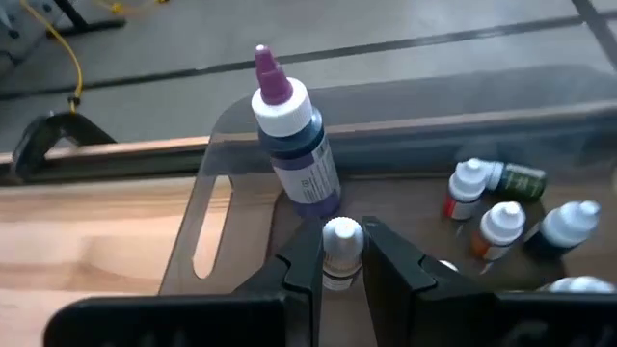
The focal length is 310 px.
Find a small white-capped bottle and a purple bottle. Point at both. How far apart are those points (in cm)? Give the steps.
Small white-capped bottle: at (468, 178), depth: about 16.4 cm
Purple bottle: at (292, 134), depth: about 15.0 cm
Offset in the image plane: about 9.4 cm
Depth offset = 16.4 - 15.0 = 1.4 cm
Total distance = sqrt(offset in the image plane^2 + depth offset^2) = sqrt(9.4^2 + 1.4^2) = 9.5 cm
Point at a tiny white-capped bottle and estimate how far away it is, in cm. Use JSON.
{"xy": [502, 222], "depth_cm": 14.7}
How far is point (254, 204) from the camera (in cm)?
23.5
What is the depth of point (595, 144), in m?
0.20
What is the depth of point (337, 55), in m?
1.64
